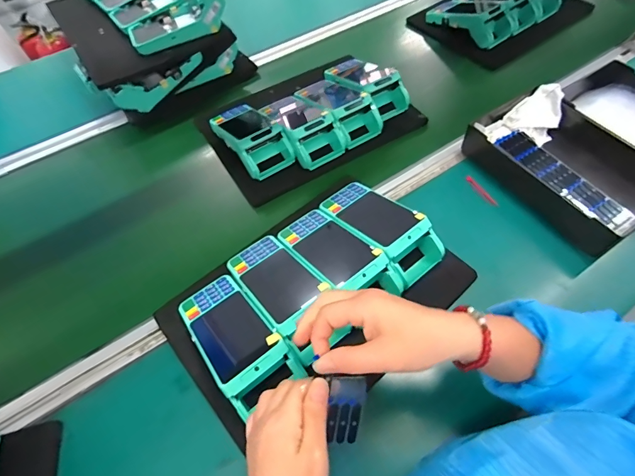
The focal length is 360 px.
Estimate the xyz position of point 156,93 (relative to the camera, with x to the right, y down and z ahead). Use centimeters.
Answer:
(-28.4, -25.4, 64.8)

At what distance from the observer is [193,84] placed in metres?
0.711

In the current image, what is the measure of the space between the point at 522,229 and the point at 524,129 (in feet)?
0.555

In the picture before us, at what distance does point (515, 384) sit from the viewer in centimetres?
29.2

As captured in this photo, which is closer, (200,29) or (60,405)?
(60,405)

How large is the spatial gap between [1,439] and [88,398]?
8.1 cm

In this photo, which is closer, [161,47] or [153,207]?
[161,47]

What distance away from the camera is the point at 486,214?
0.536 m

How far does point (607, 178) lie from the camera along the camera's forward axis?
556 millimetres

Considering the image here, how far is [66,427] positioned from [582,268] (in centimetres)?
66.2

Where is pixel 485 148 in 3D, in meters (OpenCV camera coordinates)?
(0.251, -0.134, 0.538)

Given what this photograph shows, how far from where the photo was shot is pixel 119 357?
1.449 feet

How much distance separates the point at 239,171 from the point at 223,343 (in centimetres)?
29.9

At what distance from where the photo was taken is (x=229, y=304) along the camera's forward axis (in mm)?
428

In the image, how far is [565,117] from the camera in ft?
1.853

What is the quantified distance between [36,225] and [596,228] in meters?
1.057

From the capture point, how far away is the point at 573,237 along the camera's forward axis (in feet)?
1.572

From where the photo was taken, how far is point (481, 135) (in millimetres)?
539

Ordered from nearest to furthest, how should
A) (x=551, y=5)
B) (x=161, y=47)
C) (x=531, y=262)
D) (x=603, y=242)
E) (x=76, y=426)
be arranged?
(x=76, y=426) < (x=603, y=242) < (x=531, y=262) < (x=161, y=47) < (x=551, y=5)

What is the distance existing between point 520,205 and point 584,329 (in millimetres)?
277

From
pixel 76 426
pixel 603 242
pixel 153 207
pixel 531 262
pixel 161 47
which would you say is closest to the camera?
pixel 76 426

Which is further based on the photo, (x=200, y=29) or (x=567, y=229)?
(x=200, y=29)

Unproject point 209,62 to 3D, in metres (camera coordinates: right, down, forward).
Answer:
(-0.202, -0.331, 0.691)
